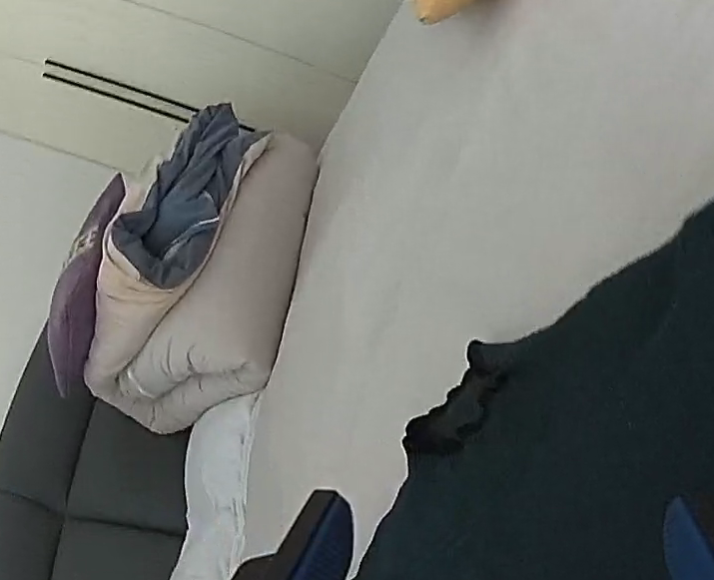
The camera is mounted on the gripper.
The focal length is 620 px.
Q: Does this frame include the garment? True or false?
A: True
Q: Depth to the spot at 560,18, please.
A: 0.5 m
